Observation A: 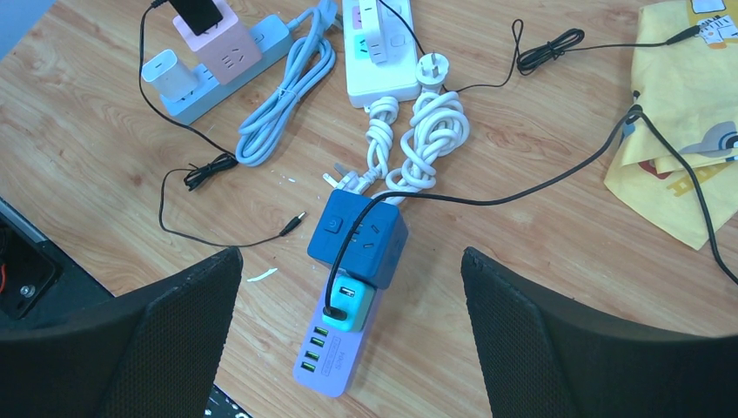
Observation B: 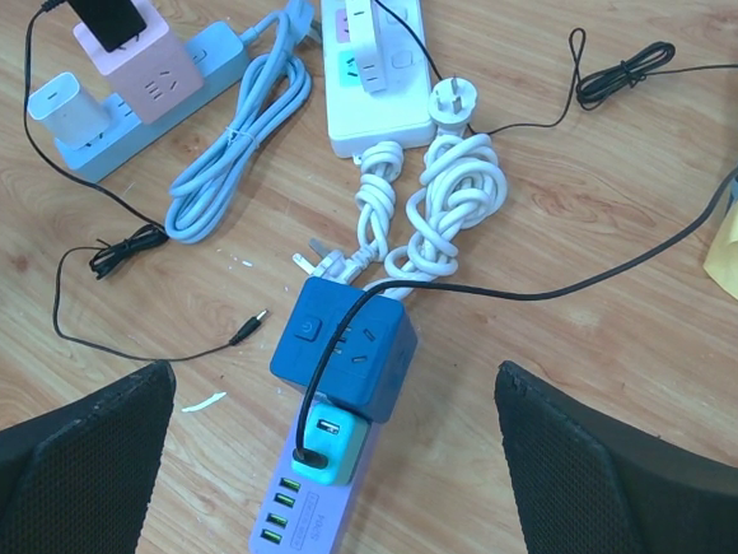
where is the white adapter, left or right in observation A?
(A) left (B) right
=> A
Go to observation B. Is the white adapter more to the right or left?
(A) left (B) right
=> A
